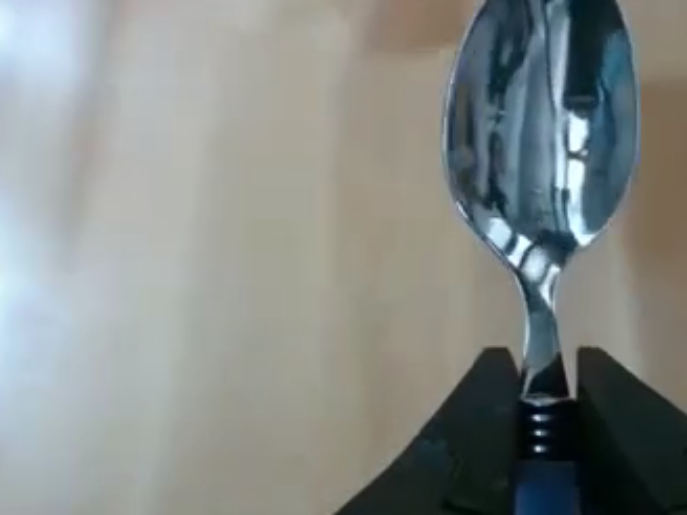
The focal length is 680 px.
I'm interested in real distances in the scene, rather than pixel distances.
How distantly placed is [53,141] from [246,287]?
0.333 feet

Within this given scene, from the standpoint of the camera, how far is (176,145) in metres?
0.244

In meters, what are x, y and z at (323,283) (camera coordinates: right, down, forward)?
(-0.005, 0.008, 0.205)

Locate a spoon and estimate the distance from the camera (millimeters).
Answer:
(541, 114), 102 millimeters

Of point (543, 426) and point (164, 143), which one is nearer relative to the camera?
point (543, 426)

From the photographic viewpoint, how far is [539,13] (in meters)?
0.103

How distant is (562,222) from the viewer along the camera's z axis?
10.0 cm

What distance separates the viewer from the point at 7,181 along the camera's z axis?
0.264 metres

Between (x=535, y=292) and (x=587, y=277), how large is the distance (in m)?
0.086

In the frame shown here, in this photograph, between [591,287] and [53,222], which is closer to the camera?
[591,287]

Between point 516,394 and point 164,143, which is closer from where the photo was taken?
point 516,394

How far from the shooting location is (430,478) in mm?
64

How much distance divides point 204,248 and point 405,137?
0.236 feet

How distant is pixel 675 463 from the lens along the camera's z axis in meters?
0.062

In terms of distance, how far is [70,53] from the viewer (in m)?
0.279

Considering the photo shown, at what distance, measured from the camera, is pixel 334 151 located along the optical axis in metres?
0.221

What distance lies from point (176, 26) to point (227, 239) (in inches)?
3.68

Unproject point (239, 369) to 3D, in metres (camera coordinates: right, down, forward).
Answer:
(-0.029, 0.032, 0.205)
